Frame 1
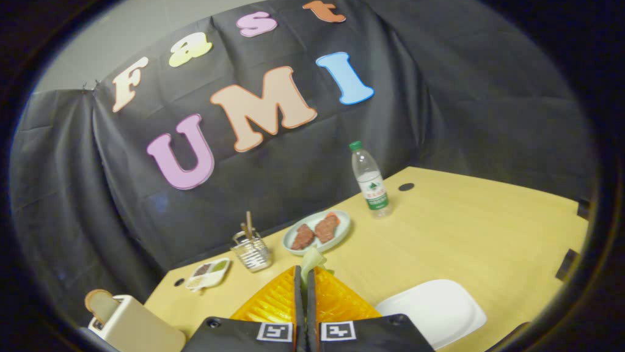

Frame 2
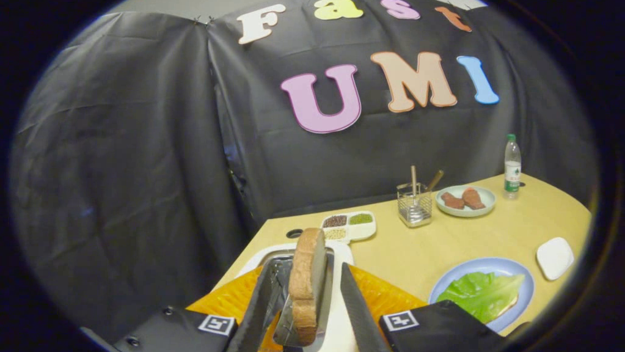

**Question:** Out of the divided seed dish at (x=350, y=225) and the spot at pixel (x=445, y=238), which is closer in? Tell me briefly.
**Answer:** The spot at pixel (x=445, y=238), I think.

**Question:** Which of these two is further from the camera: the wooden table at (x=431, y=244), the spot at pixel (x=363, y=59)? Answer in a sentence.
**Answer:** I'd go with the spot at pixel (x=363, y=59).

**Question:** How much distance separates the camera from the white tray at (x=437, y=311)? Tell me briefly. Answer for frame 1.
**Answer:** 166 millimetres from the camera.

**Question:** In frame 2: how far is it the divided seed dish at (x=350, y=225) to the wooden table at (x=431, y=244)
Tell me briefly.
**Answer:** Looks like 243 millimetres.

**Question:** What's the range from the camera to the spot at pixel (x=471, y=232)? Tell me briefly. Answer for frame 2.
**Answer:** 362 millimetres.

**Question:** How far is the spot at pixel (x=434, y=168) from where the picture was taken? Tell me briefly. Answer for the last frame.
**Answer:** Estimated at 771 millimetres.

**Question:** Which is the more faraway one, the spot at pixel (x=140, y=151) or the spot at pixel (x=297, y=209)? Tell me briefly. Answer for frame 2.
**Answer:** Farther: the spot at pixel (x=297, y=209)

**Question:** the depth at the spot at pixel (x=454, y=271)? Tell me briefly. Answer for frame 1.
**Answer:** Depth: 229 millimetres.

